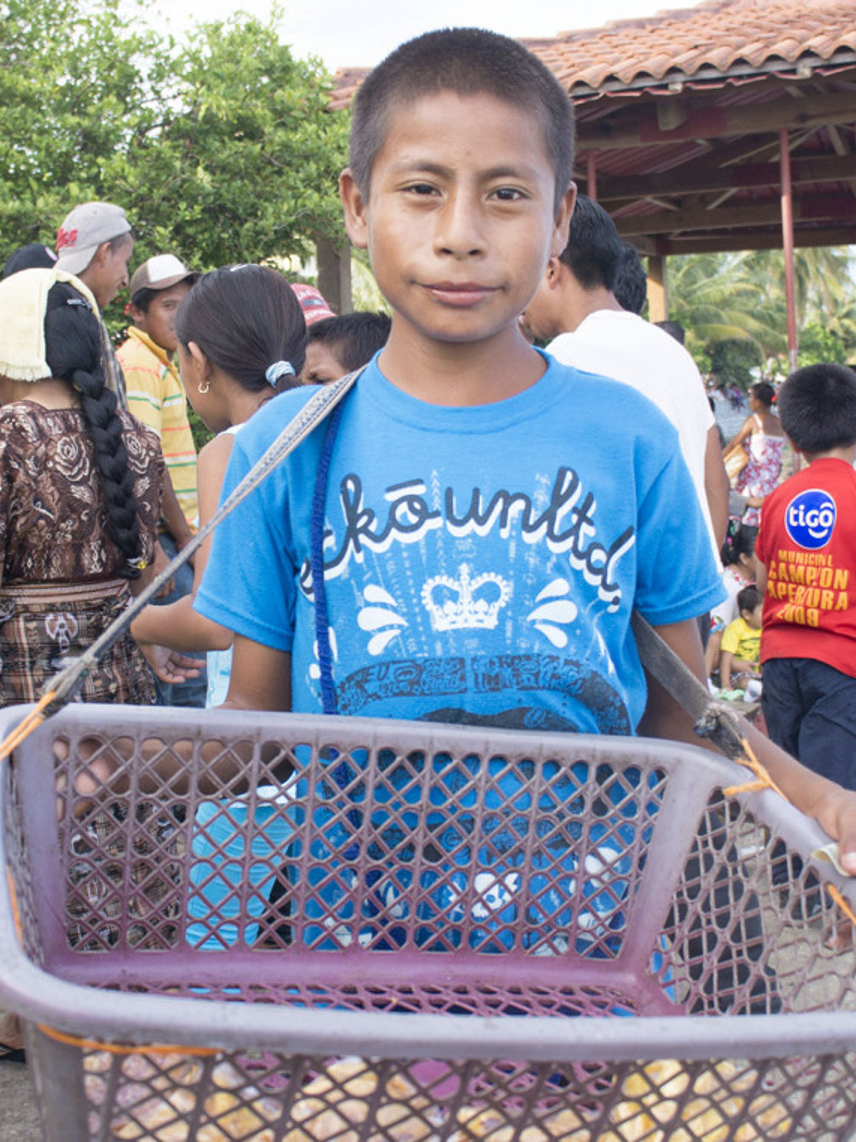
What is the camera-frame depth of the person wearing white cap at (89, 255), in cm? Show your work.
Opposite edges: (100, 202), (100, 309)
Real span across the line of sight ≈ 36.7 cm
Span in the image = 309 − 202 = 107 px
Focal length ≈ 1240 px
Distance from the camera = focal length × real span / span in the image = 1240 × 36.7 / 107 = 425.3 cm
